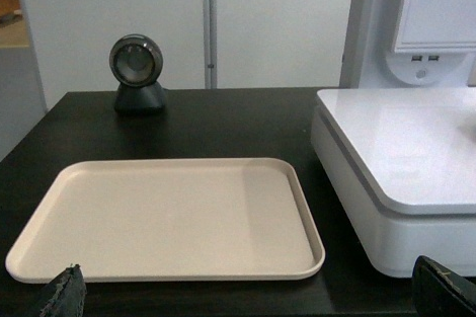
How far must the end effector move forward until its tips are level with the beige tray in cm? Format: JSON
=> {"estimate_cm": 29.5}
